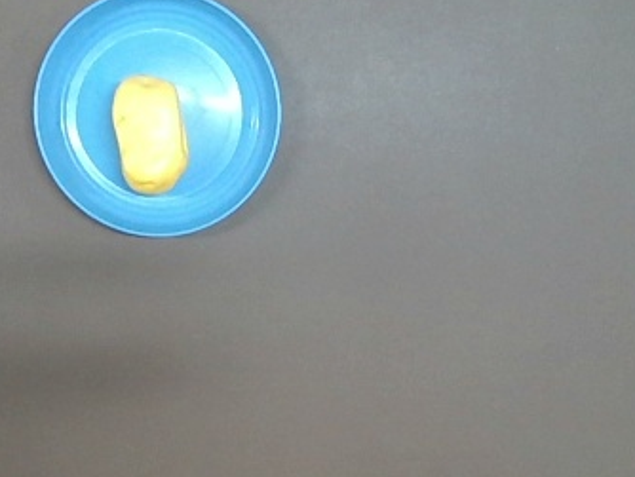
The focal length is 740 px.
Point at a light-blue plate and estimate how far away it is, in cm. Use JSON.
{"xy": [173, 35], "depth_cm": 59.4}
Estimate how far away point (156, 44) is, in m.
0.596
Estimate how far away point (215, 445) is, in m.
0.658
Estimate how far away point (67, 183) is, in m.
0.598
